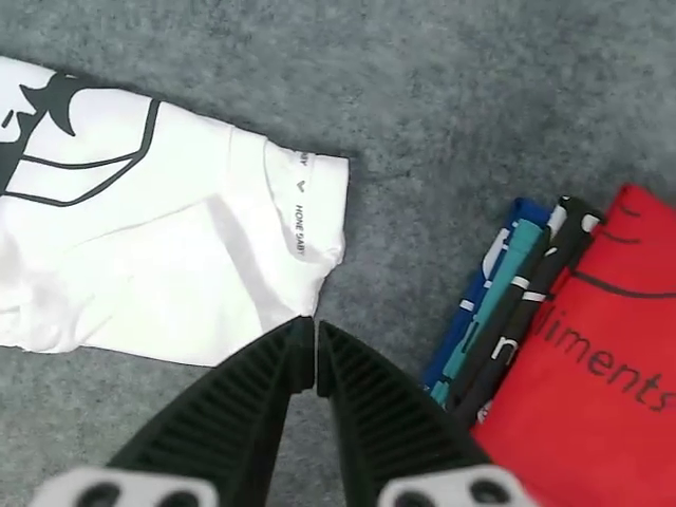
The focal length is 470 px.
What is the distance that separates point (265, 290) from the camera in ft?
0.824

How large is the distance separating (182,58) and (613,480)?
30.2 centimetres

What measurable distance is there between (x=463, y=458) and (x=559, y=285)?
178mm

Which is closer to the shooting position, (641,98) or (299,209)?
(299,209)

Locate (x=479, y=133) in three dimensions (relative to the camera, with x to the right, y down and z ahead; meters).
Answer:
(0.075, -0.069, 0.273)

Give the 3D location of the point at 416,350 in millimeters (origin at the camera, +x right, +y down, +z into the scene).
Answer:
(41, 58, 285)

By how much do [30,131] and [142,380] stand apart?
0.463ft

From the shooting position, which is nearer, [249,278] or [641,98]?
[249,278]

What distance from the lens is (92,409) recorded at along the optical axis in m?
0.266

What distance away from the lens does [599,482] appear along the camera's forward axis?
0.229 metres

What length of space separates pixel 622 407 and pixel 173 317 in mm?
229

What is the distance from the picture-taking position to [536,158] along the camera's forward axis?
280mm

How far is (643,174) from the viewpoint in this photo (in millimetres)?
289

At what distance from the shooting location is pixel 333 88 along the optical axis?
261 mm

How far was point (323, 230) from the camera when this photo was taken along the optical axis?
0.810ft

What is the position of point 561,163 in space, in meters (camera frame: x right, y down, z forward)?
(0.125, -0.054, 0.282)

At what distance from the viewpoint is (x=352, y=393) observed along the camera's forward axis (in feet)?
0.335

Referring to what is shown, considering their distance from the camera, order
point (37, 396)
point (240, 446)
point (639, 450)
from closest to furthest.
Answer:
point (240, 446), point (639, 450), point (37, 396)

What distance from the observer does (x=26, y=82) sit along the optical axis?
0.759 feet

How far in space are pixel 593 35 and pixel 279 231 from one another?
0.696ft

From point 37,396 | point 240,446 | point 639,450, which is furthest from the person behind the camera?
point 37,396

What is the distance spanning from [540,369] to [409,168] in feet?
0.412

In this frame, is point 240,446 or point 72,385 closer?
point 240,446
